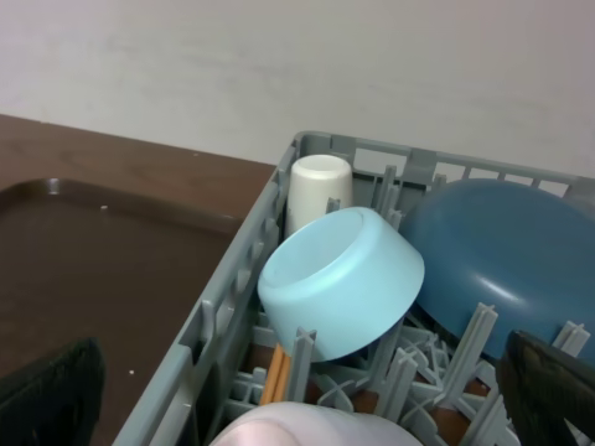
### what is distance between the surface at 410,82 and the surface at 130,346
46.1 centimeters

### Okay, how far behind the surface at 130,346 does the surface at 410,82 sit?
23.9 centimeters

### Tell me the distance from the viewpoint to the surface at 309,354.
21.4 centimeters

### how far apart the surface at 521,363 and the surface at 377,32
51.5 centimeters

